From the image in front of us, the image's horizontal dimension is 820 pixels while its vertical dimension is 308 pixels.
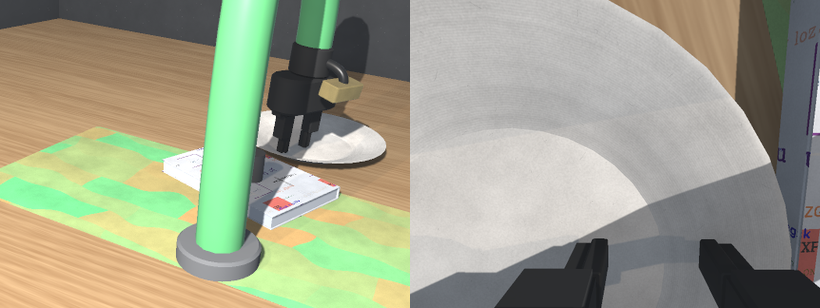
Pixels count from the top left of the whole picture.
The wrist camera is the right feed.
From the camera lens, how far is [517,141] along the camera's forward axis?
10.4 centimetres

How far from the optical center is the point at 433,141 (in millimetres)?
104

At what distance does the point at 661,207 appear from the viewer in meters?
0.10

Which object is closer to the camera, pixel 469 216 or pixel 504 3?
pixel 504 3

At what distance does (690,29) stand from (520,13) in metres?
0.07

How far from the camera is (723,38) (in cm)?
10.0

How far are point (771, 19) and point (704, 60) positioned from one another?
0.107 feet

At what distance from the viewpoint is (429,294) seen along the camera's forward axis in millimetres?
115

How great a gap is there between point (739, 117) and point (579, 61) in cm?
6.2

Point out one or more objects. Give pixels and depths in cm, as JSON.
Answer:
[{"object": "plate", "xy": [557, 157], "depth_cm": 10.5}]

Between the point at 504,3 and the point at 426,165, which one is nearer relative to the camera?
the point at 504,3

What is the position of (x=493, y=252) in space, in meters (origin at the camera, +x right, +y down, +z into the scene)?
(-0.055, 0.046, 0.111)

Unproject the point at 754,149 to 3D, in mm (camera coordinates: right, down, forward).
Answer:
(52, -2, 84)

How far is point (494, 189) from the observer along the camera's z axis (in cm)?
10.7

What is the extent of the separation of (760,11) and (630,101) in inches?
2.72

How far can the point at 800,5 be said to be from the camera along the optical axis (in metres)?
0.09

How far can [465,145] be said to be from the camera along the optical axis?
0.345ft
